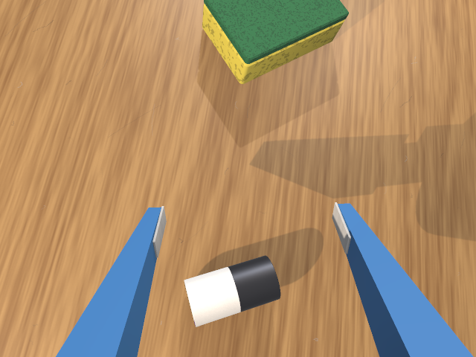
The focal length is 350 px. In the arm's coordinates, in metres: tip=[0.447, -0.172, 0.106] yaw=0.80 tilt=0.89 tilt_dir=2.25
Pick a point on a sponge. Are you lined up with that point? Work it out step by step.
Sponge: at (269, 31)
Going straight down, the gripper lands at: (235, 227)
Gap right in the picture ≈ 0.022 m
Gap up in the picture ≈ 0.126 m
Picture right, in the arm's axes = (cos(yaw), sin(yaw)) = (cos(0.80), sin(0.80)) = (0.697, 0.717)
Picture up, in the arm's axes = (-sin(yaw), cos(yaw)) = (-0.717, 0.697)
Move = gap right × picture right + gap up × picture up = 0.022 × (0.697, 0.717) + 0.126 × (-0.717, 0.697) = (-0.075, 0.104) m
Goal = tip + move = (0.447, -0.172) + (-0.075, 0.104) = (0.372, -0.068) m
Length of the move = √((-0.075)² + 0.104²) = 0.128 m
Lined up (within 0.02 m)? 0.128 ≥ 0.02, so no
